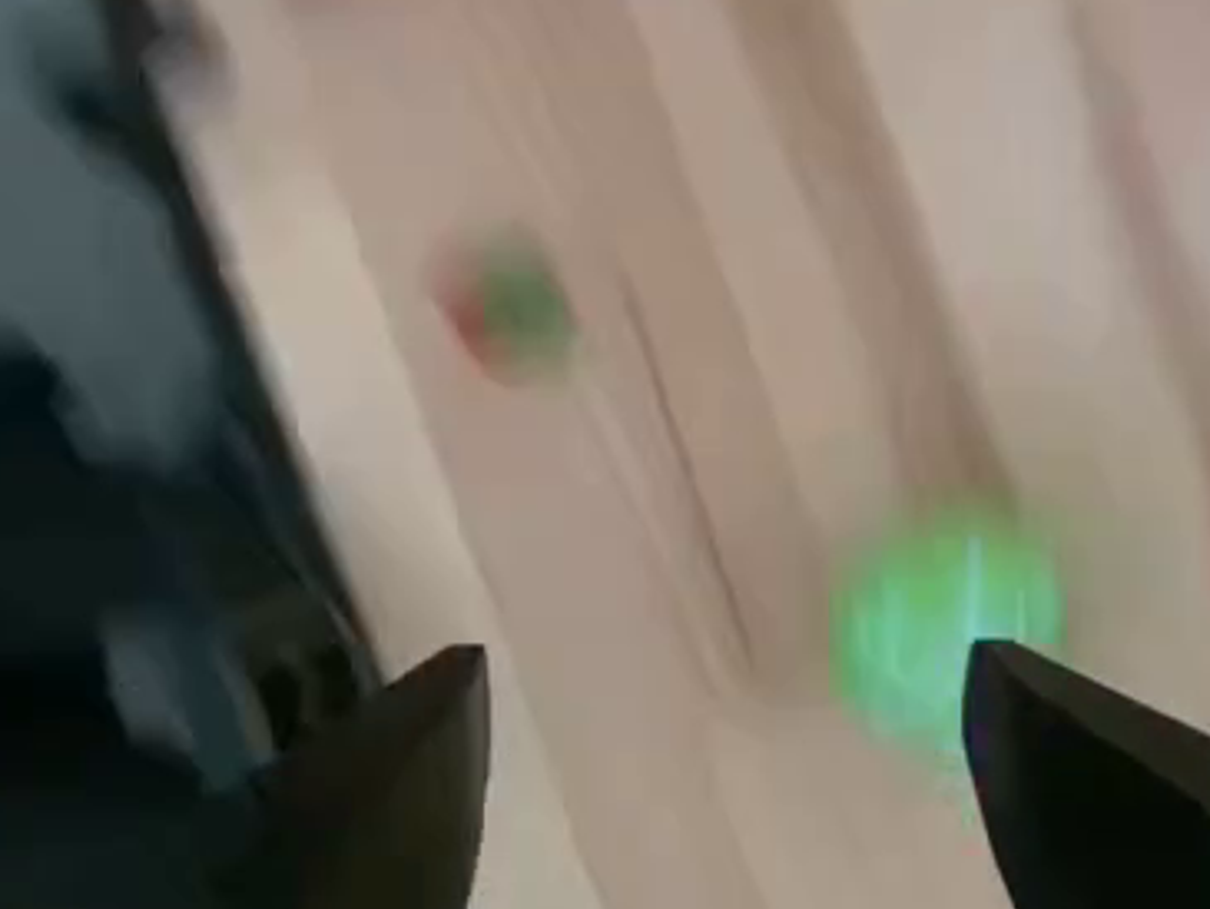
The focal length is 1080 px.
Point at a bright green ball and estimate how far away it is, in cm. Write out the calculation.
Location: (959, 582)
Edges: (866, 717), (1020, 530)
Span in pixels = √((1020 - 866)² + (717 - 530)²) = 242 px
Real span ≈ 5.0 cm
Distance from the camera = focal length × real span / span in pixels = 1080 × 5.0 / 242 = 22.3 cm
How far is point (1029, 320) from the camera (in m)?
0.237
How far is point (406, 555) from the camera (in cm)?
30.7
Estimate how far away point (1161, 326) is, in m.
0.227
